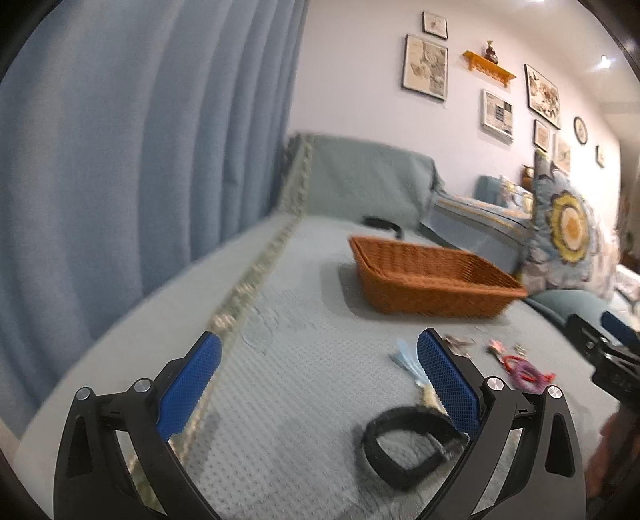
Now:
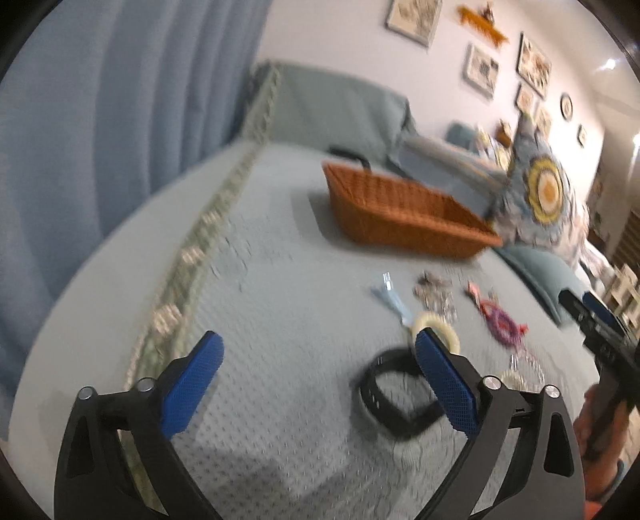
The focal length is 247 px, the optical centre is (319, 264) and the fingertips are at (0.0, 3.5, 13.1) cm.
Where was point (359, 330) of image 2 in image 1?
[371, 391]
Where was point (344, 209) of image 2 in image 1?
[366, 281]
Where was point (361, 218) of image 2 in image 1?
[381, 288]
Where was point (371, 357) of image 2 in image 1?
[379, 415]
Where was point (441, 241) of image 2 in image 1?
[463, 302]
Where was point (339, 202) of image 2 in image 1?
[362, 274]
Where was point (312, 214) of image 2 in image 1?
[339, 287]
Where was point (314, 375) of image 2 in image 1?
[322, 430]
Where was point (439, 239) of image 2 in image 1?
[462, 300]
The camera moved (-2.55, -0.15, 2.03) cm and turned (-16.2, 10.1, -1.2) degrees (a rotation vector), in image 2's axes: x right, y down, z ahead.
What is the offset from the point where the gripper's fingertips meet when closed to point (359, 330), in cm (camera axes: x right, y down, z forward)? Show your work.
Match in image 1: (371, 391)
Lens distortion: too large to triangulate
Estimated depth ≈ 19.7 cm
Right of the camera ≈ 3.3 cm
Down from the camera ≈ 5.5 cm
From the fingertips = (right, down, depth) - fingertips = (3.3, 5.5, 19.7) - (0.0, 3.5, 13.1) = (3.3, 2.0, 6.6) cm
If I closed now, would that point be between the fingertips? no
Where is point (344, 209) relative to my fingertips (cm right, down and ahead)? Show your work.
Match in image 1: (366, 281)
Lens distortion: small
Corrected for the turn = (366, 281) rotated by (16.2, -10.1, 1.2) degrees = (322, 211)
Disparity in x = 322 - 344 = -22 px
Pixels from centre = 322 - 319 = 3 px
Depth = (focal length * move right - pixels from centre * move ahead) / disparity = (247 * (-2.55) - 3 * 2.03) / (-22) = (-629.85 - 6.09) / (-22) = -635.94 / (-22) = 28.9 cm
Right of the camera ≈ 2.9 cm
Down from the camera ≈ -6.6 cm
From the fingertips = (right, down, depth) - fingertips = (2.9, -6.6, 28.9) - (0.0, 3.5, 13.1) = (2.9, -10.1, 15.8) cm
If I closed now, would that point be between the fingertips? no
